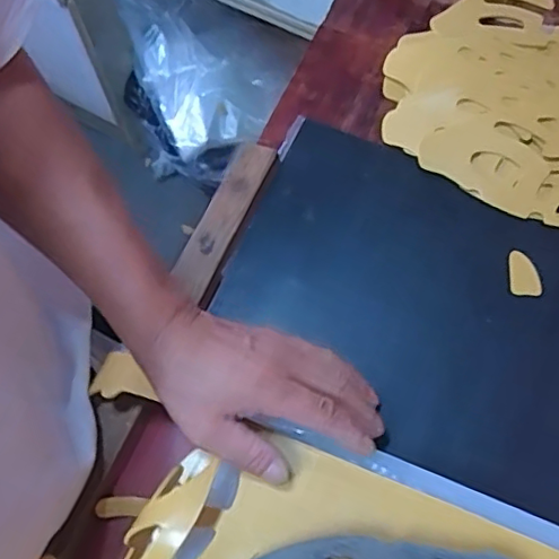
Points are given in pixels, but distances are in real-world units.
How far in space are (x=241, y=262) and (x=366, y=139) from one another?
0.565ft

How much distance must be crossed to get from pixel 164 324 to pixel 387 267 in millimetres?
213

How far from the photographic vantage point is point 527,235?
53.8 centimetres

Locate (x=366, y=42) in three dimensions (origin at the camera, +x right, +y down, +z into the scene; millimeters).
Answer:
(89, -242, 639)

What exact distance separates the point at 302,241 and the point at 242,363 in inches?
6.58

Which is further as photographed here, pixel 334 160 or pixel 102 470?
pixel 334 160

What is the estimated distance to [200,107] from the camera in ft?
4.11

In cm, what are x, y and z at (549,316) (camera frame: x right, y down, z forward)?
(22.3, 3.1, 51.2)

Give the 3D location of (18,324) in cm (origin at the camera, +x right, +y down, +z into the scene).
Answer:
(-15.5, 2.7, 38.5)

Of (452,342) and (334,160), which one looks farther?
(334,160)

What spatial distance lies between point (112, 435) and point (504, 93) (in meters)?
0.44

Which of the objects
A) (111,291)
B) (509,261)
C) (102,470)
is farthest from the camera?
(509,261)

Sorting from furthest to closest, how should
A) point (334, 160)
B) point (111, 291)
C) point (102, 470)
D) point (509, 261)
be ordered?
1. point (334, 160)
2. point (509, 261)
3. point (102, 470)
4. point (111, 291)

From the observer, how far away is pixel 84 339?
1.659 feet

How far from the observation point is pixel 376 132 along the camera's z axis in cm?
60.1

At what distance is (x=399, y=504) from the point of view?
43.3 centimetres

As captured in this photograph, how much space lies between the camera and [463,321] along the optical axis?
1.696 feet

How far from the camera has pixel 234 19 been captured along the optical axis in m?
1.27

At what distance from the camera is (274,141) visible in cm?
58.9

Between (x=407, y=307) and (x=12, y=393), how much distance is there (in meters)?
0.31

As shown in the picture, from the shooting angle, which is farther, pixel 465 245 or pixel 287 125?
pixel 287 125

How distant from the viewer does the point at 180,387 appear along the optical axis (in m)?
0.41

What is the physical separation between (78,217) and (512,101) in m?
0.39
